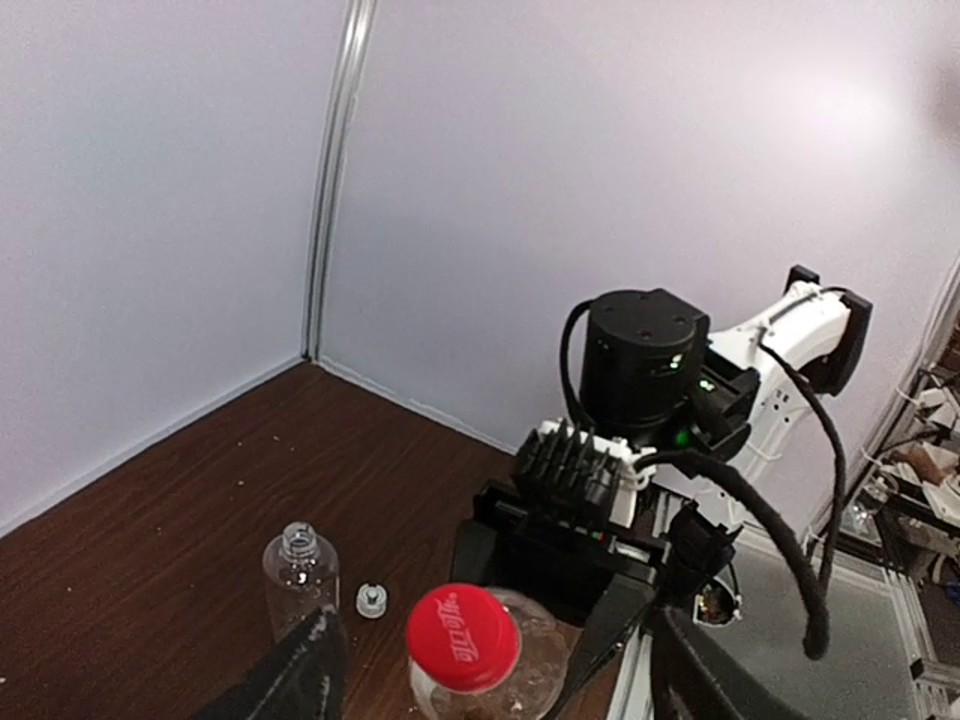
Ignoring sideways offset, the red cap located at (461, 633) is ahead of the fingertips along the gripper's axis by 2.2 centimeters.
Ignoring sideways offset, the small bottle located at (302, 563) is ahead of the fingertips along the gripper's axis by 21.3 centimeters.
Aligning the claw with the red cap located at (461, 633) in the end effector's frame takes 1.0 centimeters left and 2.9 centimeters down.
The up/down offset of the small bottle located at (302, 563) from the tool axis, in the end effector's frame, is 20.8 centimeters down.
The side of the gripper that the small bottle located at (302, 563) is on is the left.
